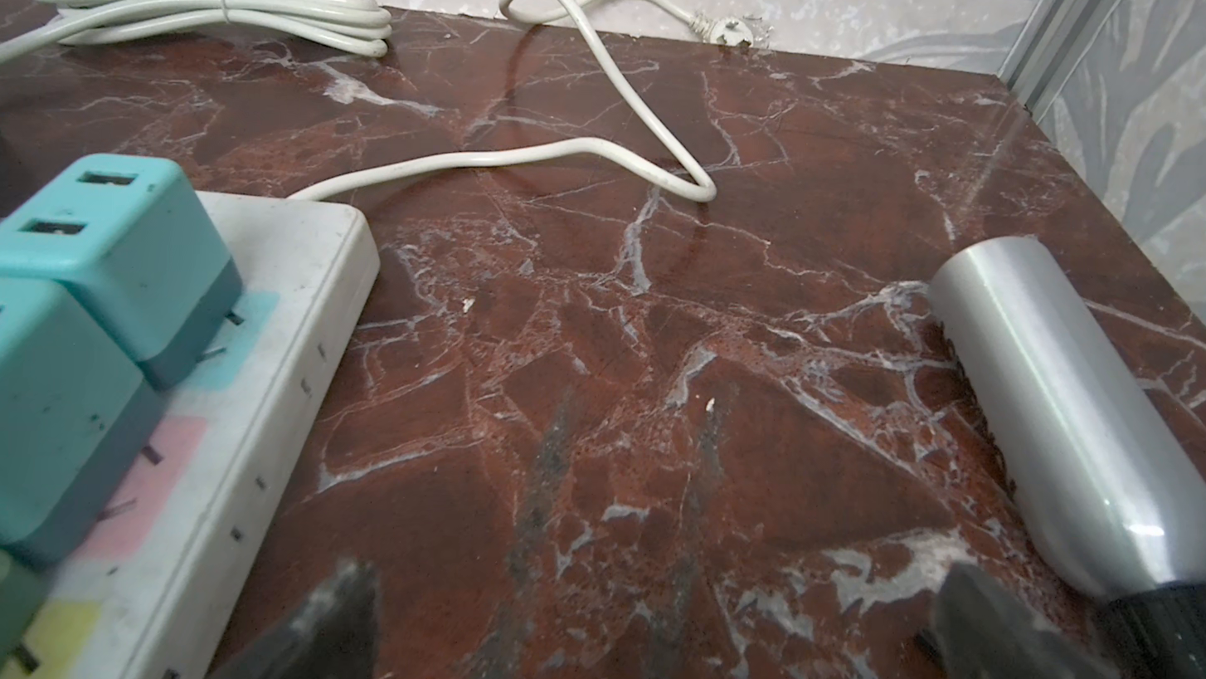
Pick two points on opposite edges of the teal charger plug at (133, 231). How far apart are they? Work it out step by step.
Actual span ≈ 3.9 cm
Edge pixels: (85, 305), (177, 166)
Apparent span = √((177 − 85)² + (305 − 166)²) = 167 px
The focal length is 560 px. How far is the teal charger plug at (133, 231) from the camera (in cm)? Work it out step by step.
Distance = focal length × actual span / apparent span = 560 × 3.9 / 167 = 13.1 cm
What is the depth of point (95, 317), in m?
0.13
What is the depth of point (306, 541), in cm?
16.2
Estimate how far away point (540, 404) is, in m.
0.20
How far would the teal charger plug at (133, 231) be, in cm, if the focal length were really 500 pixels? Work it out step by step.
Distance = focal length × actual span / apparent span = 500 × 3.9 / 167 = 11.7 cm
